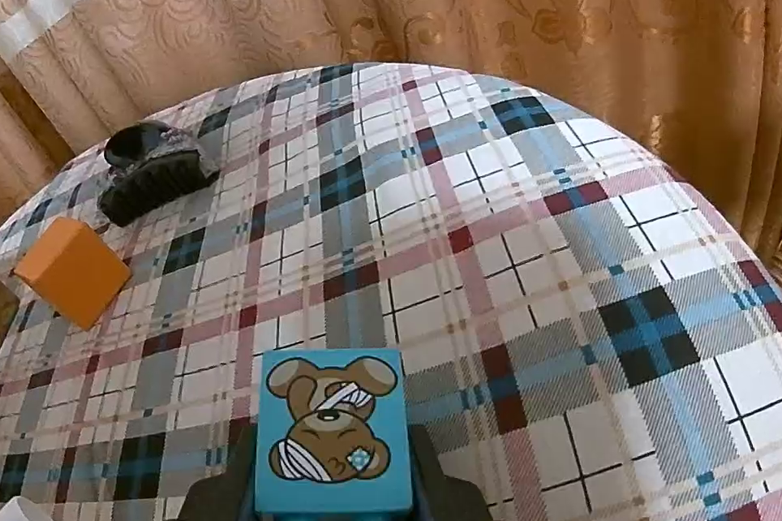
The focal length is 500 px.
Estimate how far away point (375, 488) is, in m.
0.10
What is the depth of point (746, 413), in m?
0.09
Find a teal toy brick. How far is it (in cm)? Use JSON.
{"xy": [331, 411], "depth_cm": 10.6}
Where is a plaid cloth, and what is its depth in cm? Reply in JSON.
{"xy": [606, 360], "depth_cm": 11.1}
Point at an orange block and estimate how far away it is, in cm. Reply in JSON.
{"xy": [70, 269], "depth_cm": 21.0}
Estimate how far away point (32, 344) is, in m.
0.24
